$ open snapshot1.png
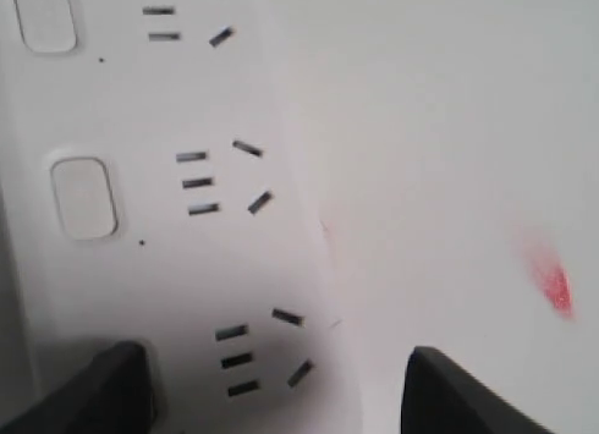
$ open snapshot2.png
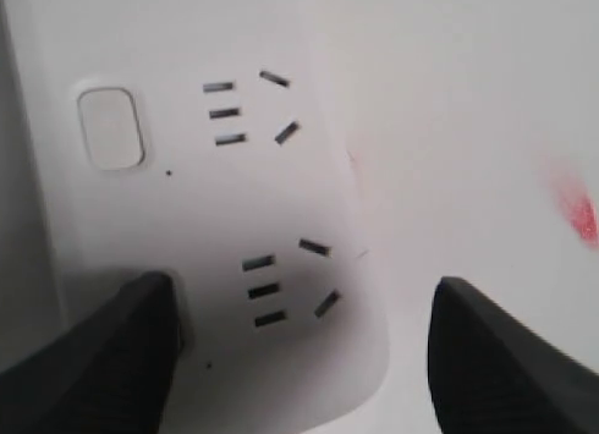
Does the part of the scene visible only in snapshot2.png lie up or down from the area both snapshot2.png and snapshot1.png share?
down
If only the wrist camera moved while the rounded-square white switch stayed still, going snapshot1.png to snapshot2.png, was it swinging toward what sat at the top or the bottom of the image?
the bottom
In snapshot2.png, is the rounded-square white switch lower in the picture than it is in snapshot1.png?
no
